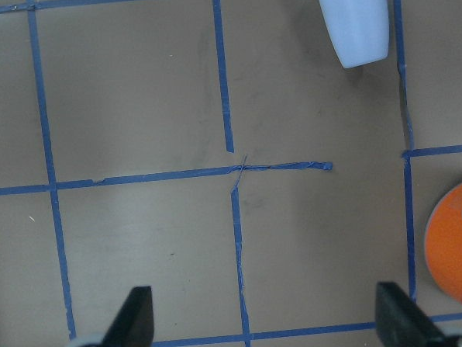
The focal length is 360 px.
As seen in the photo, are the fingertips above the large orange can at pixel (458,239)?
No
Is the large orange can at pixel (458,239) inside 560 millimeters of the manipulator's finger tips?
Yes
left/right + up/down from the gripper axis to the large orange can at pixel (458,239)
Right by 248 millimeters; down by 60 millimeters
